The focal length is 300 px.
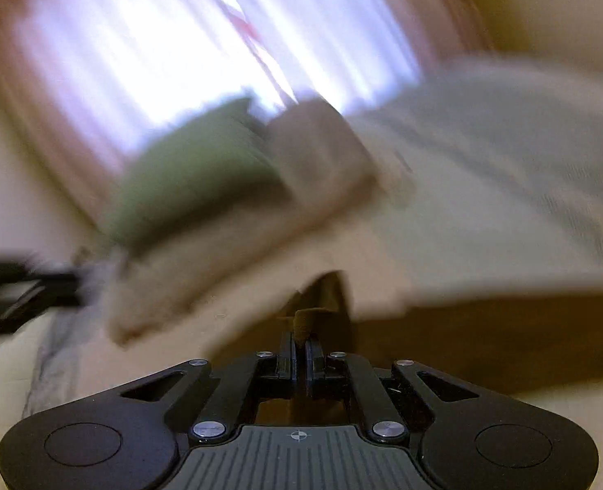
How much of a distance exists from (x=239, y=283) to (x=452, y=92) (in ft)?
2.486

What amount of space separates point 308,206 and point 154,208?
11.78 inches

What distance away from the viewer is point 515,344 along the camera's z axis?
226mm

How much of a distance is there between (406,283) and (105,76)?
5.536 feet

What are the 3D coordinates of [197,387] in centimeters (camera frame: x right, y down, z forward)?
(-2.7, 3.7, 7.1)

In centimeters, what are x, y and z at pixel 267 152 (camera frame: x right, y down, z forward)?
(-6.2, -17.6, 56.5)

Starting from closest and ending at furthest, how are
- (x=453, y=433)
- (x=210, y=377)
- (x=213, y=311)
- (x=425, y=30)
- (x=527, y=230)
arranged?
(x=453, y=433)
(x=210, y=377)
(x=527, y=230)
(x=213, y=311)
(x=425, y=30)

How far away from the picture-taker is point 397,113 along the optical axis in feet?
2.451

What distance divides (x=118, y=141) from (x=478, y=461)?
1.814 metres

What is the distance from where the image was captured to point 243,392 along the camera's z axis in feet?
0.225

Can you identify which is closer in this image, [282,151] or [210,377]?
[210,377]

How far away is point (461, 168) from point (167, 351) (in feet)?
1.949

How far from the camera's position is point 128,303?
1.887ft

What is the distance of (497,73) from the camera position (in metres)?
0.683

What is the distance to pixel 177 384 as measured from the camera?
0.070 metres

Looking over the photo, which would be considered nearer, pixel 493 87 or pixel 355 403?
pixel 355 403

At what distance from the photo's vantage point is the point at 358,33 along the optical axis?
1276 millimetres

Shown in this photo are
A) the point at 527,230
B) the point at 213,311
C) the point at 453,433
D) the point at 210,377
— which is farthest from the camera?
the point at 213,311

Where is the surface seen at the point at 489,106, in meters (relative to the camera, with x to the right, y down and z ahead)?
(0.443, -0.334, 0.570)

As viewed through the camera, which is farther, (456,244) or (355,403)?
(456,244)

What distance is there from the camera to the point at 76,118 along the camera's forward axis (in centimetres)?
126.7

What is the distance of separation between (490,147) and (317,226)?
35.9cm

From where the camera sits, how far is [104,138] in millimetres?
1372
